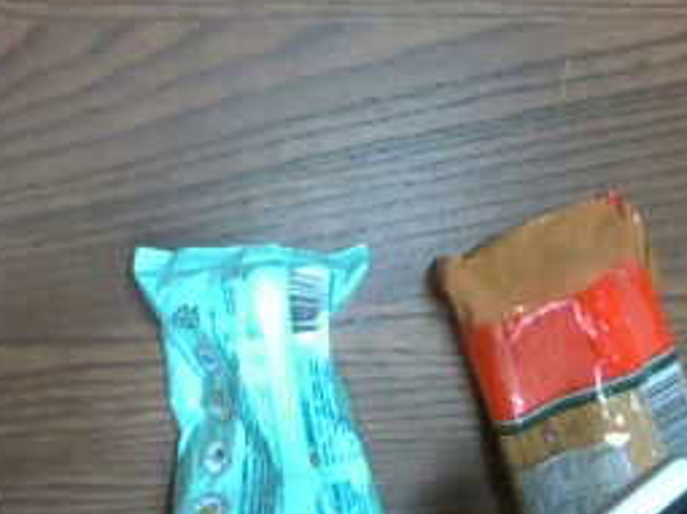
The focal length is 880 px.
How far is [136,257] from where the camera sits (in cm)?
33.2

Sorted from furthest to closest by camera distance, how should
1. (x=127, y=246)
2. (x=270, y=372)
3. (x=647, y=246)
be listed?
(x=647, y=246), (x=127, y=246), (x=270, y=372)

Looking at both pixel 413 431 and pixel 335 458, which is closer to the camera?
pixel 335 458

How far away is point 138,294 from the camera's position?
0.345 meters

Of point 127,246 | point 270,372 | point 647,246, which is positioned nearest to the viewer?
point 270,372

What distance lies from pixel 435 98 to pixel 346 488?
6.42 inches

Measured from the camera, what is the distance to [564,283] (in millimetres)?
336

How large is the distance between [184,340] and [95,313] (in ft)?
0.131

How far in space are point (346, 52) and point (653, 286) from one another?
0.168 meters

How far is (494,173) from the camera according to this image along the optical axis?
370 millimetres

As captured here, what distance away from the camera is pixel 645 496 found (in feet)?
0.726

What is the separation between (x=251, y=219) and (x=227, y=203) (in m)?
0.011

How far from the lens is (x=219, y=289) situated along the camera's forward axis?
0.324m

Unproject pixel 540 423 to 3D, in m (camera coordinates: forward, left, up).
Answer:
(0.328, -0.075, -0.063)

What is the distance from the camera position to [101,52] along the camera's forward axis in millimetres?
351

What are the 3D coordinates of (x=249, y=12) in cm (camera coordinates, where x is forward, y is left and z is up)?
(36.1, 3.8, 10.1)

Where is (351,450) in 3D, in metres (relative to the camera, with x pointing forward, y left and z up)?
(0.322, -0.004, -0.070)

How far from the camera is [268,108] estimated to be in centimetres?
35.9

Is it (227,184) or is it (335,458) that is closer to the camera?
(335,458)

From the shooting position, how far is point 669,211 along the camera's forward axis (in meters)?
0.381

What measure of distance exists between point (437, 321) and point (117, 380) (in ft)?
0.414

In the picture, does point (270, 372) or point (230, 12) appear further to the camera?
point (230, 12)

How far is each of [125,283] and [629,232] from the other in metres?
0.199
